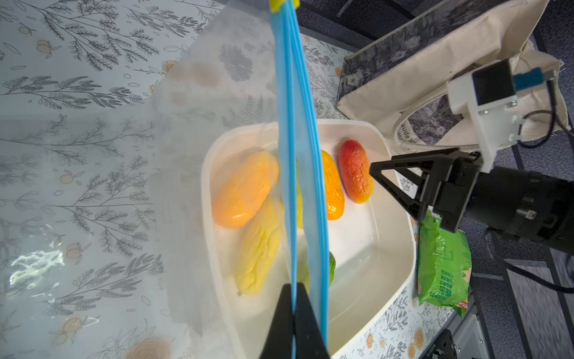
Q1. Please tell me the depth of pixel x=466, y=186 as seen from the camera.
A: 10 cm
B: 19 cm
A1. B

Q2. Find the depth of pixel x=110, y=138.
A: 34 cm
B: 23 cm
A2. B

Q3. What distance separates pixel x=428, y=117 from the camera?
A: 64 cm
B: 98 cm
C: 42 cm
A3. C

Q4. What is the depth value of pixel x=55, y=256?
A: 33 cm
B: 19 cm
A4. B

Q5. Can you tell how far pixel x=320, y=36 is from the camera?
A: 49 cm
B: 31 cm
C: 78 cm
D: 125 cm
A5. A

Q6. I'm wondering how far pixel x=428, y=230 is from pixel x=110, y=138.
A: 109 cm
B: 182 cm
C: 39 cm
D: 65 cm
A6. D

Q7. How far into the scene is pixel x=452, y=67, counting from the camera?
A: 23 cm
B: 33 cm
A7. B

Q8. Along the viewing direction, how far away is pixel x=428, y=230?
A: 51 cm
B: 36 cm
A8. A

